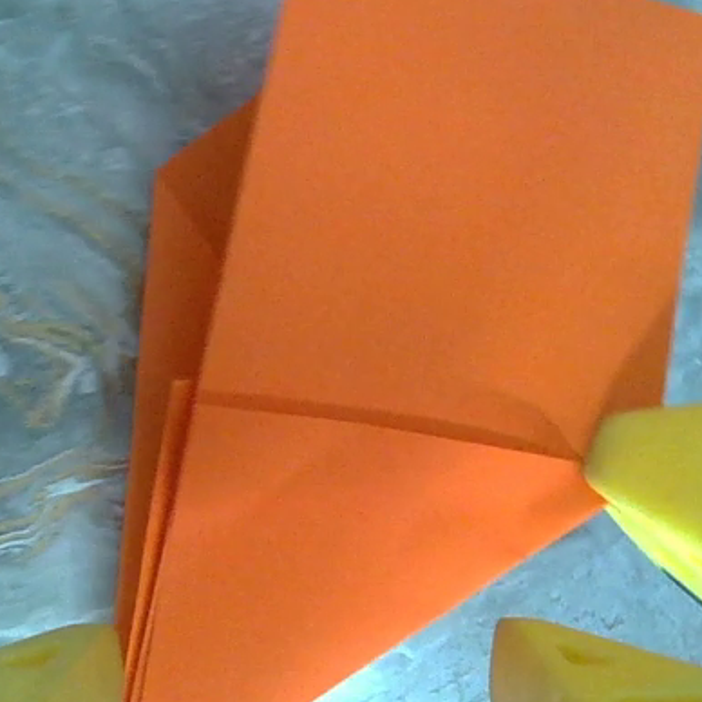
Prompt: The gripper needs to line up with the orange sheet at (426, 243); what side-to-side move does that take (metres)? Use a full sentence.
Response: The side-to-side move that centers the gripper on the orange sheet at (426, 243) is 0.023 m to the right.

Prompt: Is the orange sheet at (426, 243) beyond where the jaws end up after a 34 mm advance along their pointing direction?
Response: yes

